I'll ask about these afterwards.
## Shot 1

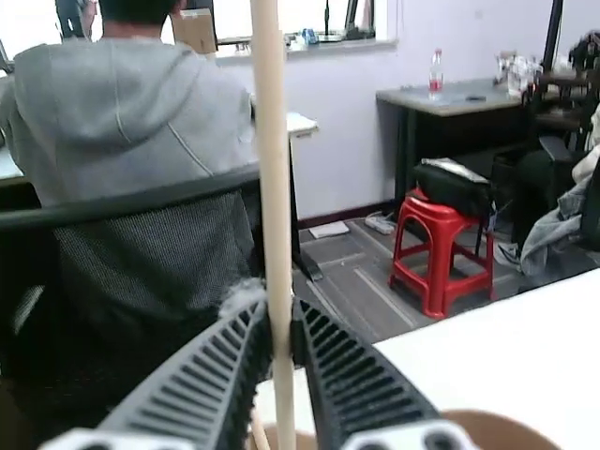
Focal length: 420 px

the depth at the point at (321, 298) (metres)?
1.81 meters
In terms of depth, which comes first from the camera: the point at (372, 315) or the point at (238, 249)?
the point at (238, 249)
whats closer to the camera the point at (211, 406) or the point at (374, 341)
the point at (211, 406)
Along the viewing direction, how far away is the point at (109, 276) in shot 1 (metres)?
0.62 meters
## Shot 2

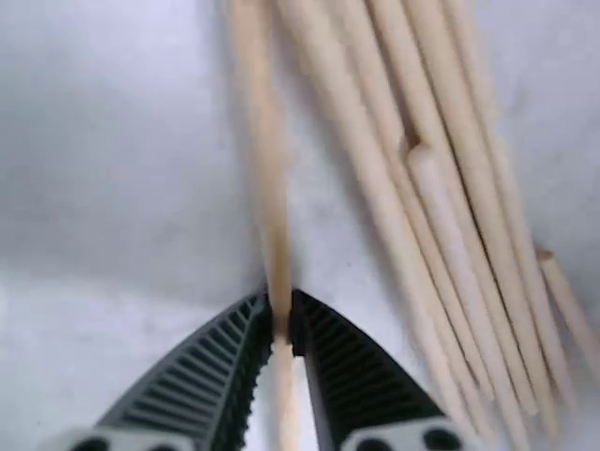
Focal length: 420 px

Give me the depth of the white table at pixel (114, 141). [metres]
0.09 meters
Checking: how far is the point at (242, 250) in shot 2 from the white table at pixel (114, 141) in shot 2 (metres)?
0.04 meters
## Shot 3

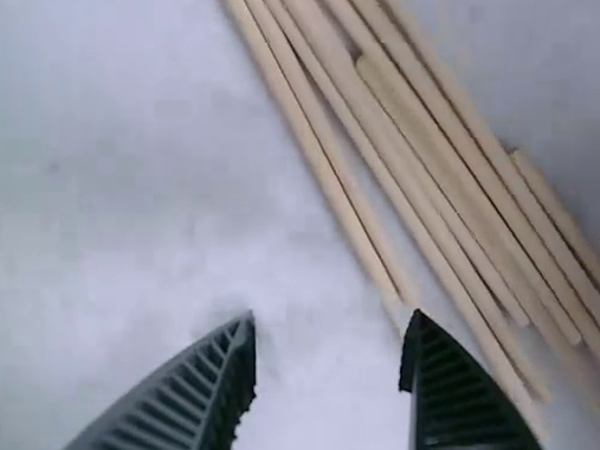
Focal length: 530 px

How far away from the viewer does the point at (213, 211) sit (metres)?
0.18 meters
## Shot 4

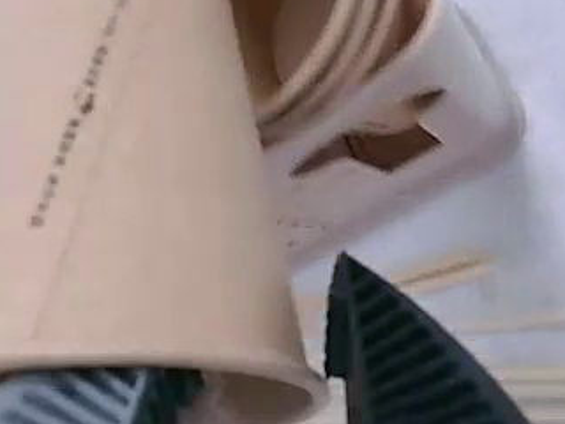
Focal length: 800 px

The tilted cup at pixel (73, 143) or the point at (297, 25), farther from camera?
the point at (297, 25)
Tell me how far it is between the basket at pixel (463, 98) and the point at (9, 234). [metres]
0.17 meters
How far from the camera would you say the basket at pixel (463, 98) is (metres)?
0.24 meters
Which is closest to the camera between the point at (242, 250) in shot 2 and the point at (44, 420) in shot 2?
the point at (242, 250) in shot 2
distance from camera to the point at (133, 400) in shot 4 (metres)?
0.10 meters
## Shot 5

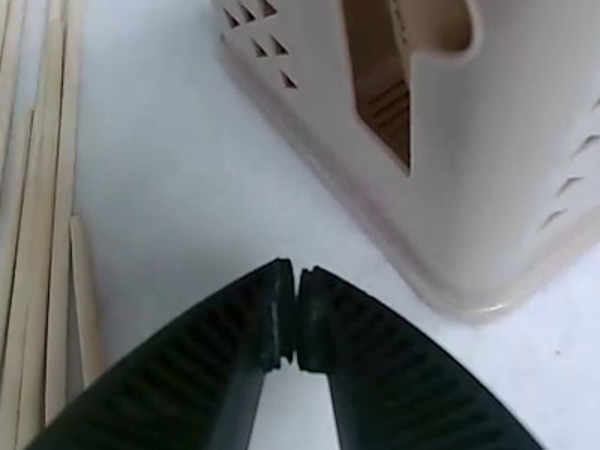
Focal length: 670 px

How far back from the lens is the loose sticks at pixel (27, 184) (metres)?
0.23 meters
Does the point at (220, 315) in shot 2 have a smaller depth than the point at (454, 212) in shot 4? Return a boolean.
true
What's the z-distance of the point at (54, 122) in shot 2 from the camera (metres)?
0.08 meters
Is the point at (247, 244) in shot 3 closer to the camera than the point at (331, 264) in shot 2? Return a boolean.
false
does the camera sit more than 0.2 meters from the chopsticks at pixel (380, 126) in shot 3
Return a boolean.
false
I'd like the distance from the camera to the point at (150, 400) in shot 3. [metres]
0.10 meters
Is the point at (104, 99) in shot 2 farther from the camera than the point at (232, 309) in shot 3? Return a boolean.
false
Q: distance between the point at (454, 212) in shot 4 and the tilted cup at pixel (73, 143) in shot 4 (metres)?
0.23 meters
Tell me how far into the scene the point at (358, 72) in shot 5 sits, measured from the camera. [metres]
0.14 meters
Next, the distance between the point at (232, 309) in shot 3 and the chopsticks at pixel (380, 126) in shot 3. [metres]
0.08 meters
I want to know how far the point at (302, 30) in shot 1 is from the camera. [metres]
2.25 meters
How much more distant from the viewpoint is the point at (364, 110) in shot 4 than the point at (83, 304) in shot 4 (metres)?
0.10 meters
